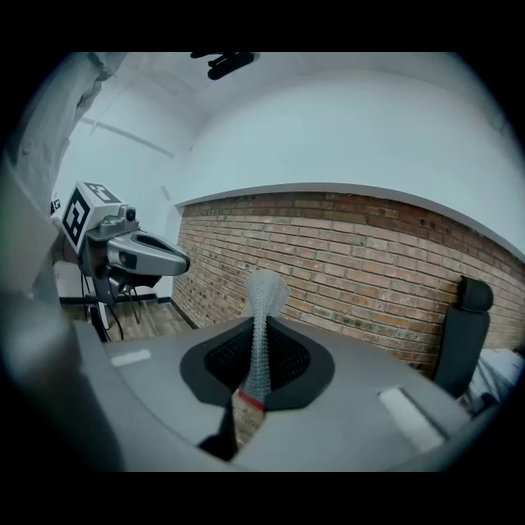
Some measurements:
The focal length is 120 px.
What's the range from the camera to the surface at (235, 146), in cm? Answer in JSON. {"answer_cm": 86.5}
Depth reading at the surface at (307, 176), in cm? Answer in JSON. {"answer_cm": 54.2}
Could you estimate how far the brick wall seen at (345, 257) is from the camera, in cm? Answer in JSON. {"answer_cm": 56.7}
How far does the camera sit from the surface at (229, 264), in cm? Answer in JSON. {"answer_cm": 97.4}
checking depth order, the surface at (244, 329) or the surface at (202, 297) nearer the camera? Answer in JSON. {"answer": "surface at (244, 329)"}
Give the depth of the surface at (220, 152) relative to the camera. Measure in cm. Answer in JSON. {"answer_cm": 97.4}
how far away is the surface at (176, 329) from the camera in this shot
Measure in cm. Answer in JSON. {"answer_cm": 111.5}
